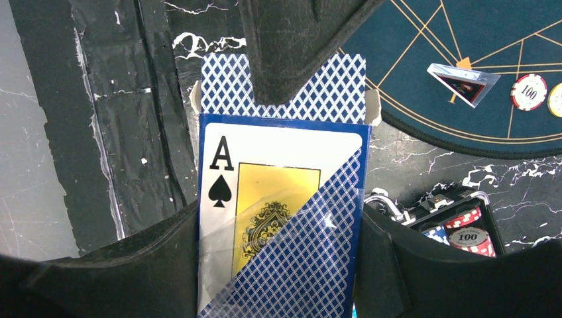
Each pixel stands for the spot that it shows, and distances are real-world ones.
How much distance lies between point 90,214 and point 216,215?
0.29 m

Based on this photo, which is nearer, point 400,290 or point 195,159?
point 400,290

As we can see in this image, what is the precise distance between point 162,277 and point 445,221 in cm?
30.8

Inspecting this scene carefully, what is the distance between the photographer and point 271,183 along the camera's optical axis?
10.9 cm

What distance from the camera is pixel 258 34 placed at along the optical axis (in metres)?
0.09

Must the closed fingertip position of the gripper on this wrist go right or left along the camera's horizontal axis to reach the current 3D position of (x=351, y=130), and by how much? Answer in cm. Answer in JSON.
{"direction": "right", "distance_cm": 2.8}

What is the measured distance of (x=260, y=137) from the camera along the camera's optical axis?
0.11m

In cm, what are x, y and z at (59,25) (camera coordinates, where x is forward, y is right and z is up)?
(29.1, -22.7, 14.0)

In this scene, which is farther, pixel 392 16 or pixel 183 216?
pixel 392 16

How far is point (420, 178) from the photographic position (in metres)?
0.34

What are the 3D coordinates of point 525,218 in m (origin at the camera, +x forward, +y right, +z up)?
(0.354, 0.305, -0.070)

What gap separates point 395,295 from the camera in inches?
2.96

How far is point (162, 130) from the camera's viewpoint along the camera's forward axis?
1.045 feet

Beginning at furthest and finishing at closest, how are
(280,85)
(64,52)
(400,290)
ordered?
(64,52)
(280,85)
(400,290)

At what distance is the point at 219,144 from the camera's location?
0.11 meters

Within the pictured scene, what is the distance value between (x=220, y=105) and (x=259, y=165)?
2.7cm

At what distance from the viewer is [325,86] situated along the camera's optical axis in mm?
107

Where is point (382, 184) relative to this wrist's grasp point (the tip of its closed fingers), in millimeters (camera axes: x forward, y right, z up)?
(188, 120, -7)

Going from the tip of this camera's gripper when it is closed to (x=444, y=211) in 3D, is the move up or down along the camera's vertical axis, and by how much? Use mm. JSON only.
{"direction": "down", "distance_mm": 34}

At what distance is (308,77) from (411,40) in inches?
10.46

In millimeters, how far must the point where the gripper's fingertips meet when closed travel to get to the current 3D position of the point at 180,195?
216

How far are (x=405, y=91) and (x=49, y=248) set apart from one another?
0.44 m

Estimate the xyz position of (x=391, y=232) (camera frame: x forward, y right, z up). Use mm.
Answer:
(90, 34, -22)

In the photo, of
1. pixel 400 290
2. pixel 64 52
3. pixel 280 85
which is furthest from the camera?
pixel 64 52

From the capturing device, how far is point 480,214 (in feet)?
0.99

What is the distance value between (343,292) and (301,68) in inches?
3.29

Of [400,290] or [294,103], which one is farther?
[294,103]
